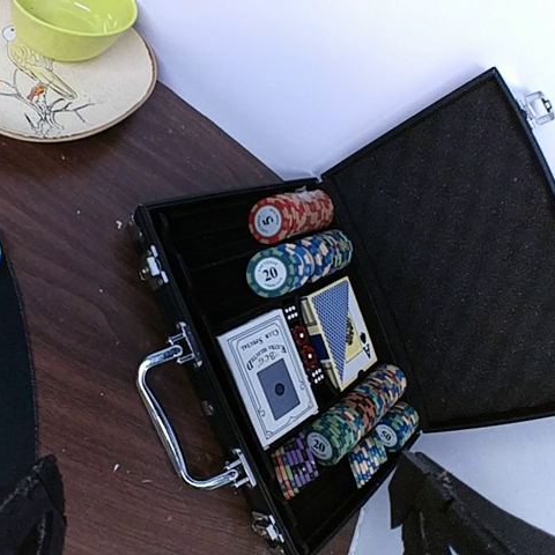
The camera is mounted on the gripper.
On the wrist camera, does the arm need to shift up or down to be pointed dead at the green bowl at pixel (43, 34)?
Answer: Up
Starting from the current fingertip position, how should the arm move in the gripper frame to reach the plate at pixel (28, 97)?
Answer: Left: 6.2 in, up: 4.3 in, forward: 9.1 in
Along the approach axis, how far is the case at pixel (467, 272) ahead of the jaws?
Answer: 8.6 in
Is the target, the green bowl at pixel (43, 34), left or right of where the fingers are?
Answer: Left
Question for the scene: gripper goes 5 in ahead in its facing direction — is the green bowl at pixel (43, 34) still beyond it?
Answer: Yes
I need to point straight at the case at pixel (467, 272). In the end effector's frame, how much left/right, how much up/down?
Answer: Right: 8.4 in, down: 1.3 in
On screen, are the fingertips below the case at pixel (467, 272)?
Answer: Yes
